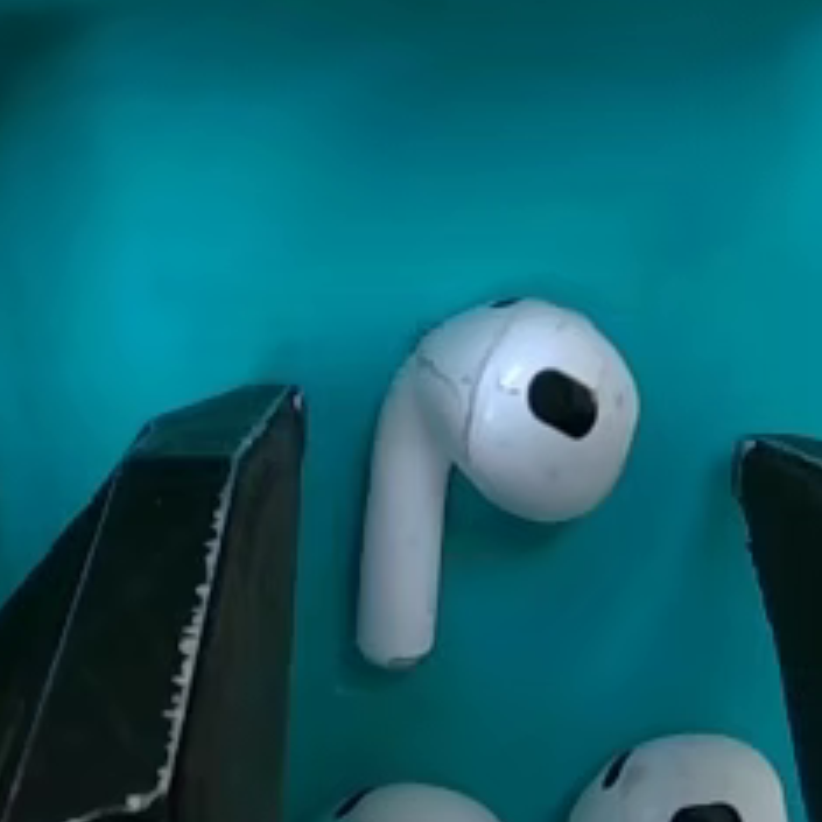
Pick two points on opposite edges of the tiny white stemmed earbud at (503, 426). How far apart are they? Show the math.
Physical span ≈ 2.4 cm
Endpoints: (361, 551), (604, 339)
Span in pixels = sqrt((604 - 361)^2 + (551 - 339)^2) = 322 px
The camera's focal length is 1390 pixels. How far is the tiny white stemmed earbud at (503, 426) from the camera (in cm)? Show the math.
Depth = focal length * physical span / span in pixels = 1390 * 2.4 / 322 = 10.4 cm
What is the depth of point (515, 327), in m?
0.10
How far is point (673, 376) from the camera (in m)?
0.11
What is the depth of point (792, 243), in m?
0.10
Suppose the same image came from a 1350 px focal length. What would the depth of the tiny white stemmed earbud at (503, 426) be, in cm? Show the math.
Depth = focal length * physical span / span in pixels = 1350 * 2.4 / 322 = 10.1 cm
